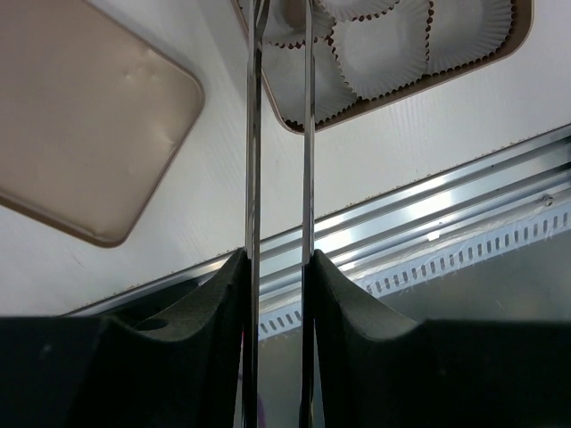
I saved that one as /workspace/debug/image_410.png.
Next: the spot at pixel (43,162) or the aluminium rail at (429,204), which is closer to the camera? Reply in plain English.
The spot at pixel (43,162) is in front.
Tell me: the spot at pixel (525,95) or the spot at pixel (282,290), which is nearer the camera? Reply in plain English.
That would be the spot at pixel (525,95).
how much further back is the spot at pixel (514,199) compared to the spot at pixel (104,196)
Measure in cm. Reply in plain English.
It's 4.9 centimeters deeper.
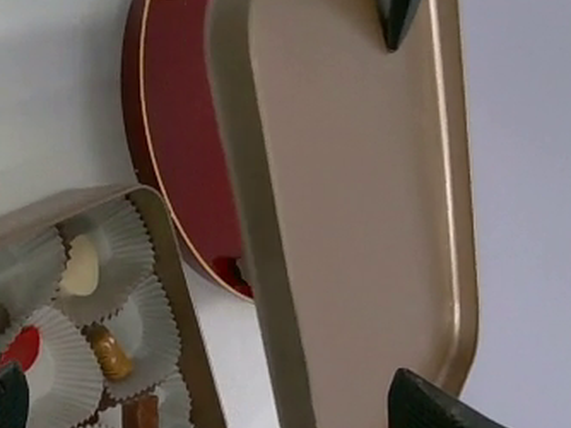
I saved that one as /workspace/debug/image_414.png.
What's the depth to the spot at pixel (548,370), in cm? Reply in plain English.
76.9 centimeters.
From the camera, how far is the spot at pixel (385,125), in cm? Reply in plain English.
That's 25.0 centimeters.
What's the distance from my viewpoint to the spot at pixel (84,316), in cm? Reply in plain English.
Roughly 35.7 centimeters from the viewpoint.
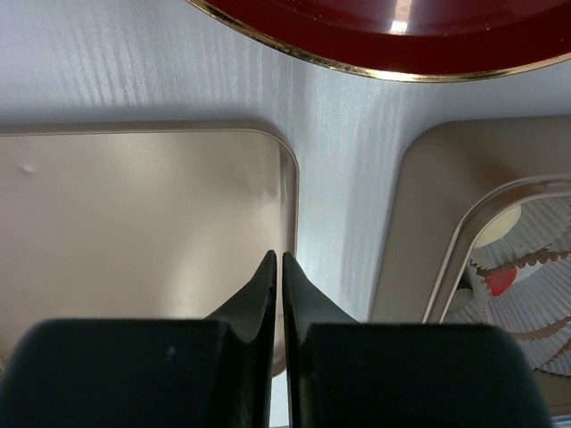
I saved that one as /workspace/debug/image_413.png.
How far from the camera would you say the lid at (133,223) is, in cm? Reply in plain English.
The lid at (133,223) sits about 17.1 centimeters away.
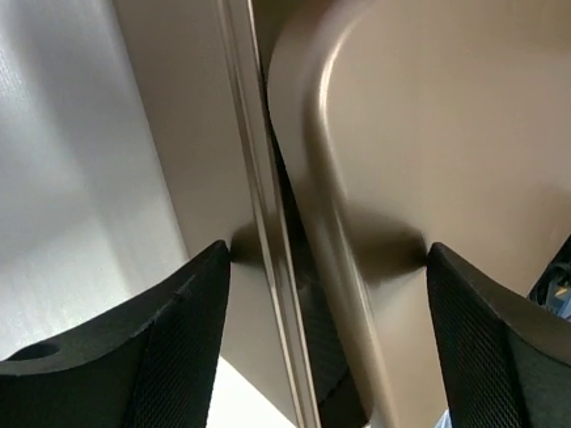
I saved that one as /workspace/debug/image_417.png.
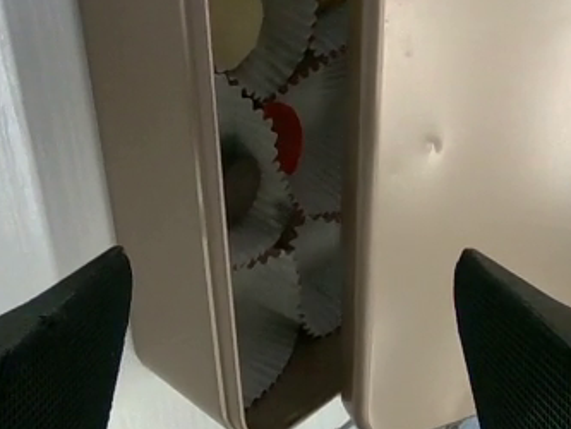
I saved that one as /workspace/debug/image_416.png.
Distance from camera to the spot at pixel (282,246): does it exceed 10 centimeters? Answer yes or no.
Yes.
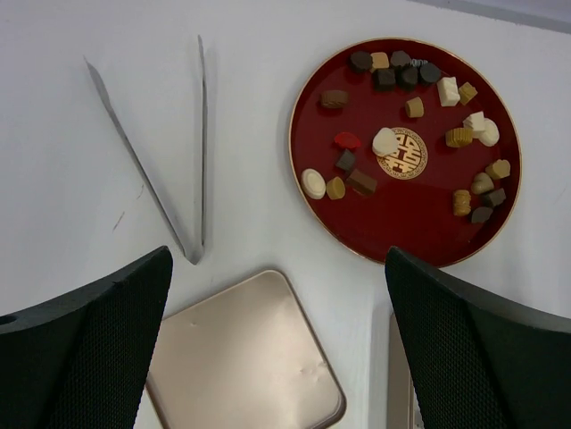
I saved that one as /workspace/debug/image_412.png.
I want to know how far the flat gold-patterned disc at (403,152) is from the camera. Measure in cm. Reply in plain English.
It's about 45.1 centimeters away.
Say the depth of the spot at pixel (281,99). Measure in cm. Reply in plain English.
45.2 centimeters from the camera.
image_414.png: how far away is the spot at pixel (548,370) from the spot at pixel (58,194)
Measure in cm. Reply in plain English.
I get 60.9 centimeters.
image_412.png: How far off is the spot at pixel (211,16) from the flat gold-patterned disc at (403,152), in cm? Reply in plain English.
I'd say 31.3 centimeters.
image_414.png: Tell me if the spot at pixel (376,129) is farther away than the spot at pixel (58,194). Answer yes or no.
No.
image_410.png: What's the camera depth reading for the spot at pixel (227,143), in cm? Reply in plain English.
That's 30.8 centimeters.
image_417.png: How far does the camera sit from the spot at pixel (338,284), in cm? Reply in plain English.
Its depth is about 13.1 centimeters.
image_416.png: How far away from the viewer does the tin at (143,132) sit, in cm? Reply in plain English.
Approximately 20.2 centimeters.
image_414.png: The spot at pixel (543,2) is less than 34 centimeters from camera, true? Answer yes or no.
No.
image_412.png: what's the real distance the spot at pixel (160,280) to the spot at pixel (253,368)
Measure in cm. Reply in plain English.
My estimate is 28.7 centimeters.
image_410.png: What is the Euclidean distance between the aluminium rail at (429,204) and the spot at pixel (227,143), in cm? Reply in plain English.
About 21.2 centimeters, straight-line.
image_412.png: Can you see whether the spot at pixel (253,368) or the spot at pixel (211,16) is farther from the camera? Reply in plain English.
I'd go with the spot at pixel (211,16).
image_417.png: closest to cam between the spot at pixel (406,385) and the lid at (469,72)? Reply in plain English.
That would be the lid at (469,72).
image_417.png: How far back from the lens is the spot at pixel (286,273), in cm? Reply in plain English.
Estimated at 13.5 centimeters.
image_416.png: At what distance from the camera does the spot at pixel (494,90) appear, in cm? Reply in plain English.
The depth is 18.1 centimeters.
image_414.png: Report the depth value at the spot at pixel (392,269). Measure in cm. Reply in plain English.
It's roughly 25.4 centimeters from the lens.
